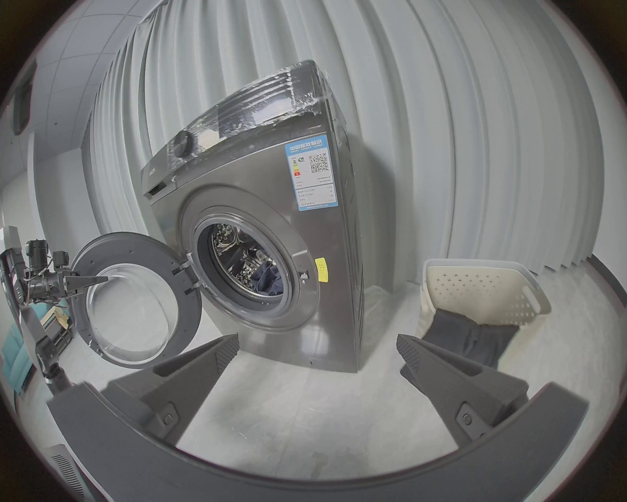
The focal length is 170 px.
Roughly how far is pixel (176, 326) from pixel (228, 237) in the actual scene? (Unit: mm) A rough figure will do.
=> Looks like 426 millimetres.
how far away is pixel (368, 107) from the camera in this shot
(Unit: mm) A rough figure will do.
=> I'd say 546 millimetres.
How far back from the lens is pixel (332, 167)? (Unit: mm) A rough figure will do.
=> Roughly 237 millimetres.
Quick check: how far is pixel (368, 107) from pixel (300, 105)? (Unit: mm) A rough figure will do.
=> Approximately 574 millimetres.
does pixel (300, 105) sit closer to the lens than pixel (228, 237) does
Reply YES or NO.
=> YES
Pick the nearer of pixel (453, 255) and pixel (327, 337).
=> That would be pixel (327, 337).
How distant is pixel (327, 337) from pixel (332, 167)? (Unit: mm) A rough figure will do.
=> They're about 420 millimetres apart.
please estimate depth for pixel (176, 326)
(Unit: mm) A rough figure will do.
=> It's roughly 431 millimetres from the lens.
